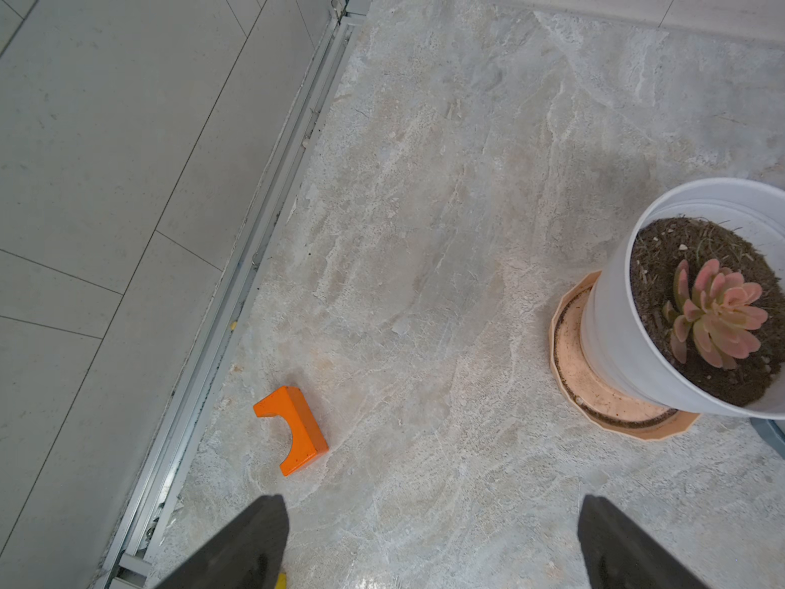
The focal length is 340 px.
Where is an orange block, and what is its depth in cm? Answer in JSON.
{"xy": [283, 403], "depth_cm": 26.8}
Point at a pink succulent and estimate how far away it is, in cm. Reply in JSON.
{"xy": [719, 317], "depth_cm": 20.1}
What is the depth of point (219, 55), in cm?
31.4
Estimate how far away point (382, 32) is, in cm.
40.2
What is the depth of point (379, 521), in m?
0.273
